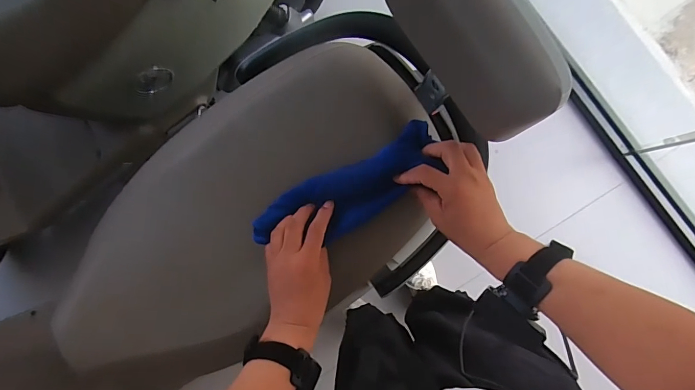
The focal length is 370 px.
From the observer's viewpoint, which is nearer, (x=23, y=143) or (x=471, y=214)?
(x=471, y=214)

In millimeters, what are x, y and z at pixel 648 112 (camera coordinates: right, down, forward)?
(969, -268, 1207)

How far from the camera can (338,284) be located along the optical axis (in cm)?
53.4

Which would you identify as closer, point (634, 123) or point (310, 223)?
point (310, 223)

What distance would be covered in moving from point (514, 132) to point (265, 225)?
0.300 meters

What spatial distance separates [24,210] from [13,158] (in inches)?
5.97

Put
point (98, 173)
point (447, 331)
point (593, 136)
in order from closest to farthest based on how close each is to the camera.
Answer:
point (447, 331) → point (98, 173) → point (593, 136)

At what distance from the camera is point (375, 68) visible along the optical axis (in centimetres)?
48.0

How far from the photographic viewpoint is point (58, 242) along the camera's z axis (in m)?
1.486

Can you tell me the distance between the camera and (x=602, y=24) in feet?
3.903

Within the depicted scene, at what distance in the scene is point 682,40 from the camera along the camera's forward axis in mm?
1293

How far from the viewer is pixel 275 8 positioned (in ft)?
3.174

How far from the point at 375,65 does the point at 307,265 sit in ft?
0.869

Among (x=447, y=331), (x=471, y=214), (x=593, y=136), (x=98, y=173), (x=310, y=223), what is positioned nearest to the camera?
(x=471, y=214)

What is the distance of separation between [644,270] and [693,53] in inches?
30.16

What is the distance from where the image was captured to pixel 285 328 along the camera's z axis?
402 millimetres

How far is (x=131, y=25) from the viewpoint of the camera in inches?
26.78

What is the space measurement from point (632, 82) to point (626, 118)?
4.39 inches

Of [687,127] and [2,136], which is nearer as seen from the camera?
[2,136]

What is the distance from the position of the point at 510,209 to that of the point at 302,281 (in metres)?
1.178

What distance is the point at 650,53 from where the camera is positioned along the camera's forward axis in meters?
1.165

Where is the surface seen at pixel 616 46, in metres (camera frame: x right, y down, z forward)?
(0.846, -0.468, 1.180)

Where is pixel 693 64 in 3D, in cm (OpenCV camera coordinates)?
(119.4, -45.3, 129.3)
